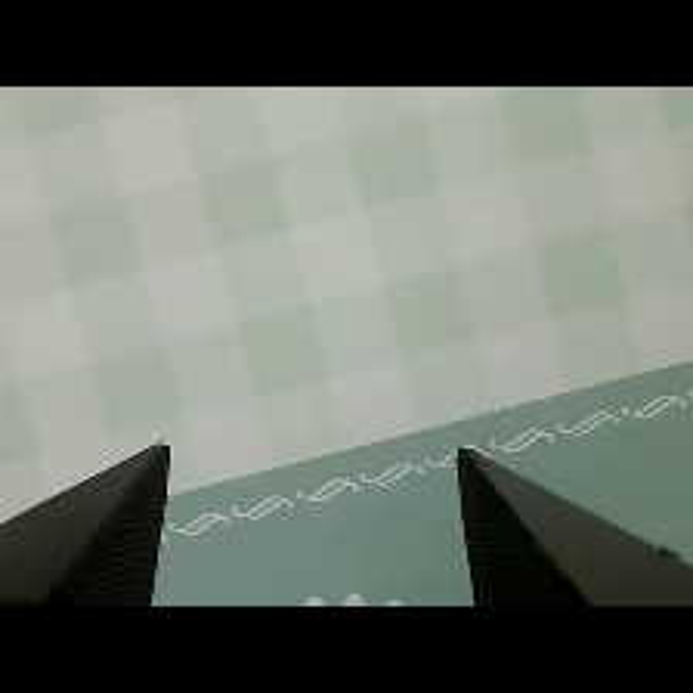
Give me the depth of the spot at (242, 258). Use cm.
It's roughly 38.2 cm from the lens.
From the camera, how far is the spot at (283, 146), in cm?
The spot at (283, 146) sits about 37.8 cm away.
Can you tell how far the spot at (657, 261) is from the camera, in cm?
Estimated at 38.1 cm.
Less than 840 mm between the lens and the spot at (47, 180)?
yep
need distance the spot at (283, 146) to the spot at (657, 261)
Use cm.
Roughly 20.0 cm.
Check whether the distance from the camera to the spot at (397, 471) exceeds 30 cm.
yep
